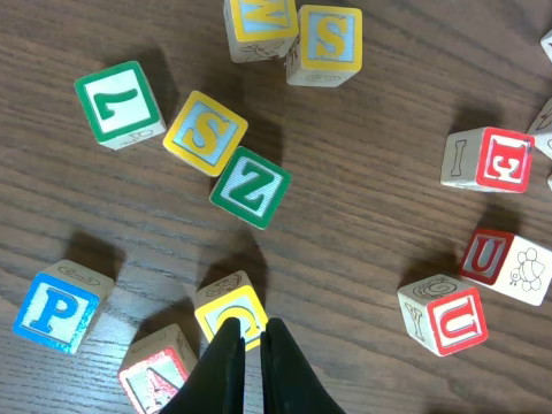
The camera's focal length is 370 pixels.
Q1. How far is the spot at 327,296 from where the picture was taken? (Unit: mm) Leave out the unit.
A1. 216

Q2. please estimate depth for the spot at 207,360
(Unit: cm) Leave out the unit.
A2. 7

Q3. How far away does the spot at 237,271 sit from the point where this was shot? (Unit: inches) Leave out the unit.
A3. 8

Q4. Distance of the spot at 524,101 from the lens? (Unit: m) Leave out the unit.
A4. 0.23

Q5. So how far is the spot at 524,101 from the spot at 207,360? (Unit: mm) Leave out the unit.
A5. 248

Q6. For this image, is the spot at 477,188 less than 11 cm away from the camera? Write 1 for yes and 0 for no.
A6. 0

